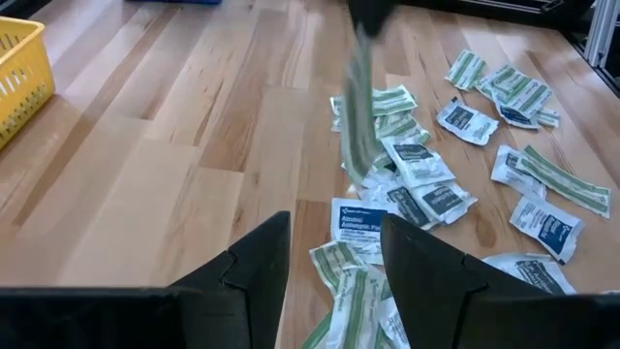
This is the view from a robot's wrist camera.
Towing the green-striped bandage packet @ [463, 77] and the white antiseptic pad packet @ [541, 221] away from the lens together, is the white antiseptic pad packet @ [541, 221] the trailing one?
yes
Someone ordered these by distance from the lens, farthest first: the green-striped bandage packet @ [463, 77], then the white antiseptic pad packet @ [541, 221]. Is that wrong or correct?
correct
If a pan meant to centre the white antiseptic pad packet @ [541, 221] went the right way but far too far, which edge of the view would the white antiseptic pad packet @ [541, 221] drift toward, left or right?
left
